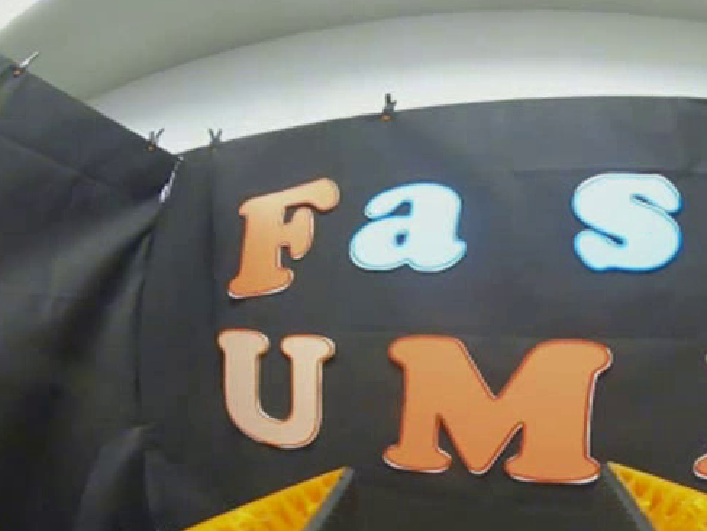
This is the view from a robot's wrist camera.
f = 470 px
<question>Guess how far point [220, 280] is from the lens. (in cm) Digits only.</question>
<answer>114.2</answer>
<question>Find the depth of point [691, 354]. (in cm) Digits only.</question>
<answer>64.0</answer>
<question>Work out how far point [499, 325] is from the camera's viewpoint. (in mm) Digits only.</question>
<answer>808</answer>
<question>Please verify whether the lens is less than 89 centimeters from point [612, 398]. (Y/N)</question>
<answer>Y</answer>
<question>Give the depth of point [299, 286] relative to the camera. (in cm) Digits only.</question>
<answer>103.1</answer>
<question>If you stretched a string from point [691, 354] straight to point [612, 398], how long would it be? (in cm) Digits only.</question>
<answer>16.9</answer>
